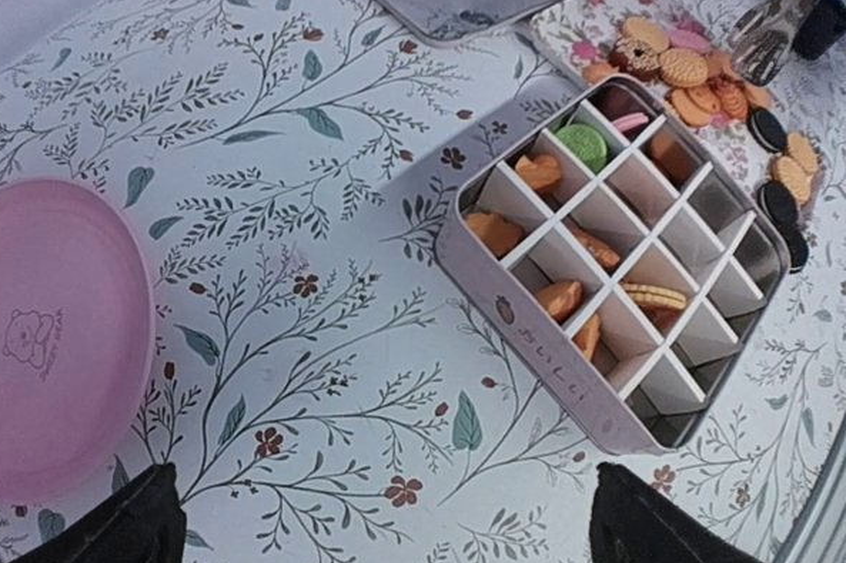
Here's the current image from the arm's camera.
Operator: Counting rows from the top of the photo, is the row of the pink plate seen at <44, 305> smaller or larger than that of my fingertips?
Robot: Smaller.
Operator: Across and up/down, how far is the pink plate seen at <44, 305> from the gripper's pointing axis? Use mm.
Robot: left by 211, down by 50
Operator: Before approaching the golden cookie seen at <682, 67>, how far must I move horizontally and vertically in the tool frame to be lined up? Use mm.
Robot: right by 258, up by 83
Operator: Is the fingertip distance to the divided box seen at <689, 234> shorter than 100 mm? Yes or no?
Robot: No.
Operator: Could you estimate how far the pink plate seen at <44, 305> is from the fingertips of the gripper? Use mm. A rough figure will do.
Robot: 262
